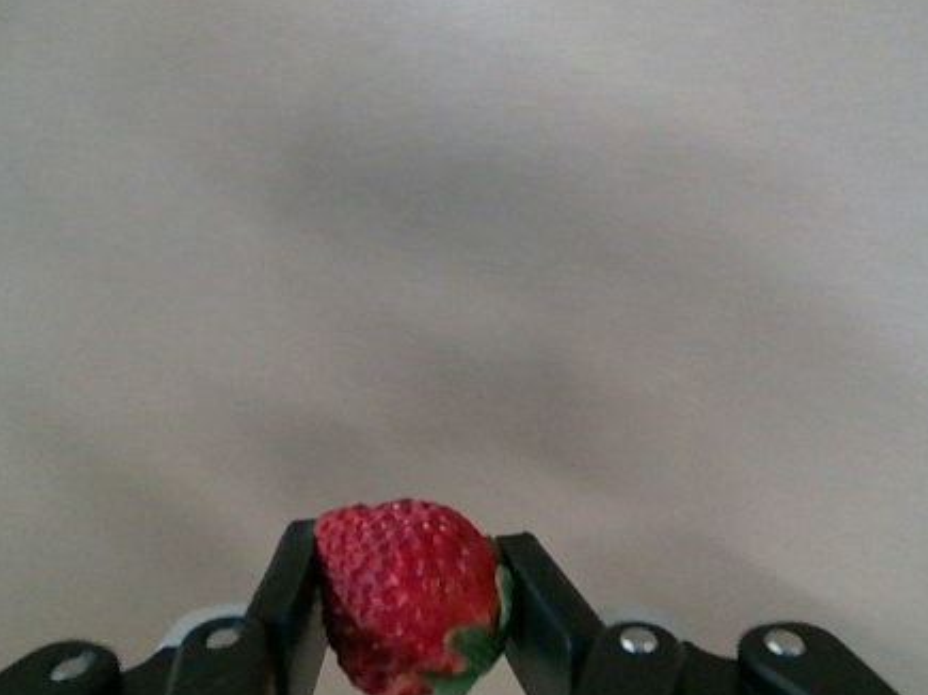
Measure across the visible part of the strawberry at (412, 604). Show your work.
Real size ≈ 3.1 cm
Edge pixels: (322, 614), (511, 594)
Apparent size = sqrt((511 - 322)^2 + (614 - 594)^2) = 190 px
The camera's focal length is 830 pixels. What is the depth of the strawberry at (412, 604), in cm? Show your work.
Distance from the camera = focal length * real size / apparent size = 830 * 3.1 / 190 = 13.5 cm
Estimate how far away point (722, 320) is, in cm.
20.4
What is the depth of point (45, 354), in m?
0.283
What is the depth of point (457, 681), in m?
0.128
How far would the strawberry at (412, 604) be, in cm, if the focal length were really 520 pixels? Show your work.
Distance from the camera = focal length * real size / apparent size = 520 * 3.1 / 190 = 8.5 cm
